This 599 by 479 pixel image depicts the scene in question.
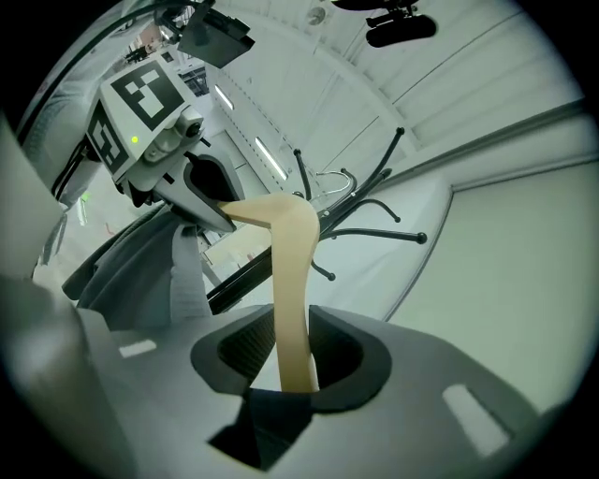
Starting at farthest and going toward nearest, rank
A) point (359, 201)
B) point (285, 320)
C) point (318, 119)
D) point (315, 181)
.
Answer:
point (315, 181) > point (318, 119) > point (359, 201) > point (285, 320)

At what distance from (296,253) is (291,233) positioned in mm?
17

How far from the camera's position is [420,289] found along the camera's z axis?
462mm

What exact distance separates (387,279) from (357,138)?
1746 mm

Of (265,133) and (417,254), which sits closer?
(417,254)

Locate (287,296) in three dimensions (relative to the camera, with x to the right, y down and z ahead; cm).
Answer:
(-0.8, 4.3, 9.9)

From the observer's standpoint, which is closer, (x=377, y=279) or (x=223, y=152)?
(x=223, y=152)

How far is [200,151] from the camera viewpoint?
0.125 m

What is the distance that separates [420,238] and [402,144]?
4.593 ft

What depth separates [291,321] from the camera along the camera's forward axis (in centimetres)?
9.1

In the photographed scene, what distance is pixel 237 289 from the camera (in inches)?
11.03

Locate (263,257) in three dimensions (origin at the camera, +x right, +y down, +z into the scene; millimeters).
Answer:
(-74, 43, 291)

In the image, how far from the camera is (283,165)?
311.1 cm

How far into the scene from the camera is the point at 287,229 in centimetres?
11.7

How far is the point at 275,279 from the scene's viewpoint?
0.104 meters

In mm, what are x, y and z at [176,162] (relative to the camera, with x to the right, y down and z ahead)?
(-120, -74, 103)

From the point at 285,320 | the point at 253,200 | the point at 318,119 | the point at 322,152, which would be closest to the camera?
the point at 285,320

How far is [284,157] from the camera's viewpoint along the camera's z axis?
9.520 feet

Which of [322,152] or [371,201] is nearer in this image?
[371,201]

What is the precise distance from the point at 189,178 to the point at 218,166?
4.4 cm

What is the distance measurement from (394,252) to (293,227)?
0.540 metres

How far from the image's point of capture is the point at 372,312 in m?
0.461

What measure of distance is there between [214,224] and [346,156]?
2.136 meters
